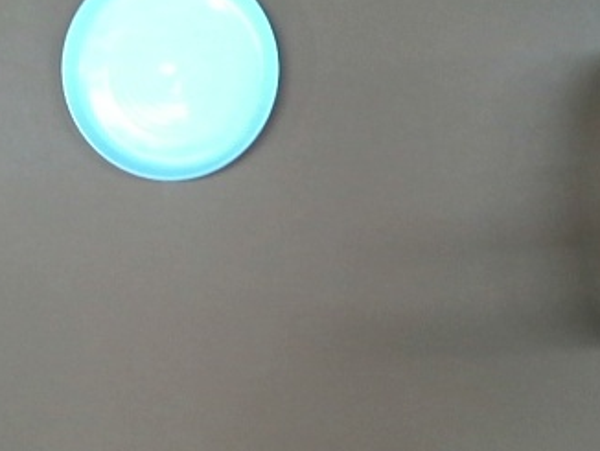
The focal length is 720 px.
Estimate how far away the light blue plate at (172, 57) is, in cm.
62.0
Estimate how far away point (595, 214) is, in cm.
61.6
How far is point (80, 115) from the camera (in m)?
0.617
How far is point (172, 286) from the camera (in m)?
0.644
